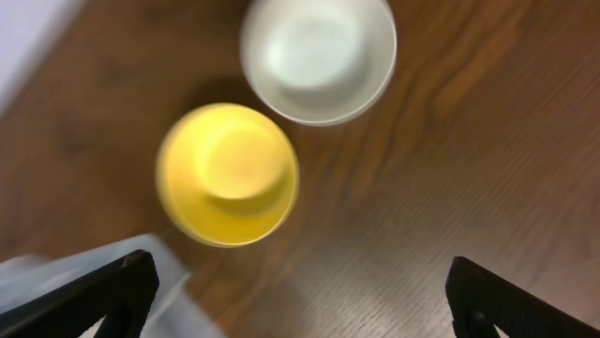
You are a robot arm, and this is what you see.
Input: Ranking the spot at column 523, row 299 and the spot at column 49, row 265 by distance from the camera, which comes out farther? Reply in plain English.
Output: It's the spot at column 49, row 265.
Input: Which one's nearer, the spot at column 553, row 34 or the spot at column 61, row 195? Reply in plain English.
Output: The spot at column 553, row 34 sits closer.
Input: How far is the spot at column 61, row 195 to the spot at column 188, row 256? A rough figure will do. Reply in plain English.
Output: Best guess: 0.16 m.
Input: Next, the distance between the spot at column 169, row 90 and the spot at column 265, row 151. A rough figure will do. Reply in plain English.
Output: approx 0.12 m
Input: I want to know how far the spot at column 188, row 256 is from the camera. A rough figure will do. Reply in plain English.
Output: About 0.32 m.
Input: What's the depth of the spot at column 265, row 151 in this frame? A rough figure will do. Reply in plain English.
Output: Around 0.29 m.
